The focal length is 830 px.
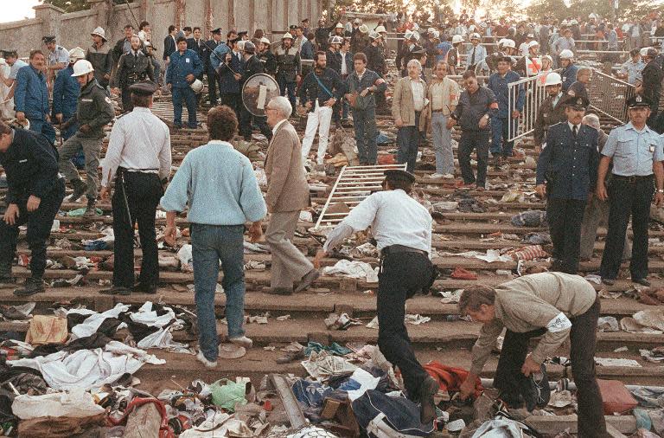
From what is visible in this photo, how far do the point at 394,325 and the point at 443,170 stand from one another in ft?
26.6

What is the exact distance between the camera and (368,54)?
19609 mm

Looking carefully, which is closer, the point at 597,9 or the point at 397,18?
the point at 397,18

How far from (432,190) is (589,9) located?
50.9m

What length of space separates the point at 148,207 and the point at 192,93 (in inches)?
356

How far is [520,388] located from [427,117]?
25.7ft

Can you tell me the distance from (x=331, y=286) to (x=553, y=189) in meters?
2.82

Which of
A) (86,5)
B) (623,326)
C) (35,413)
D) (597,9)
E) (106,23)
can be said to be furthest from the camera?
(597,9)

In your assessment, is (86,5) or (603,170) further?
(86,5)

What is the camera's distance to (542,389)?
22.1ft

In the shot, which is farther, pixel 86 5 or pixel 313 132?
pixel 86 5

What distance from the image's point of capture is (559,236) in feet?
31.6

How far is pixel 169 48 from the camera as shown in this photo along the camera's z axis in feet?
66.0

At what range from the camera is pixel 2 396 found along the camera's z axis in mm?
6027

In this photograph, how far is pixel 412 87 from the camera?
13.4 meters

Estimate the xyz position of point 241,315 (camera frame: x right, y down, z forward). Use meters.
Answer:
(-0.78, 0.83, 7.13)

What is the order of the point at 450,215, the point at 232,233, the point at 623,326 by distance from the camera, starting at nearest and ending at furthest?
the point at 232,233 → the point at 623,326 → the point at 450,215

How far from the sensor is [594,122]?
9.82 metres

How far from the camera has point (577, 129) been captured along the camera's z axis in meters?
9.55

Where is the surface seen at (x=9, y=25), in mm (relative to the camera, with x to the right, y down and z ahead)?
(-7876, -4713, 20250)

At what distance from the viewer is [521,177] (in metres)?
14.4

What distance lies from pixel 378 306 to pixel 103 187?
3.21 meters

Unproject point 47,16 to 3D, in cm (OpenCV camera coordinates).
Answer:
(-744, -529, 2175)
